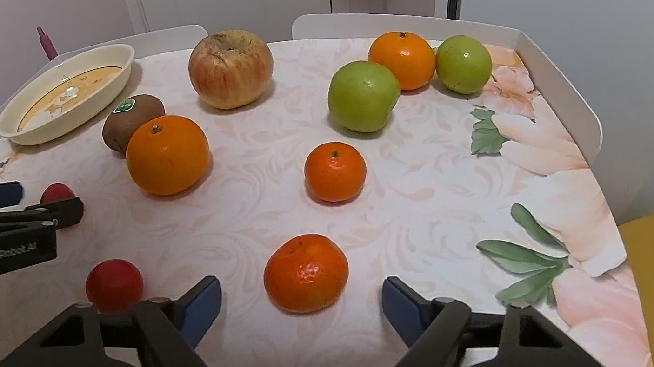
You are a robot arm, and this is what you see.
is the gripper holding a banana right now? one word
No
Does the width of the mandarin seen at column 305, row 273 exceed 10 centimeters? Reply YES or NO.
NO
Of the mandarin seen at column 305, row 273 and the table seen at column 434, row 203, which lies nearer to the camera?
the mandarin
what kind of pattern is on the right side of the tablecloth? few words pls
large pink flowers with green leaves
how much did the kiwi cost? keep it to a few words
can't tell from the photo
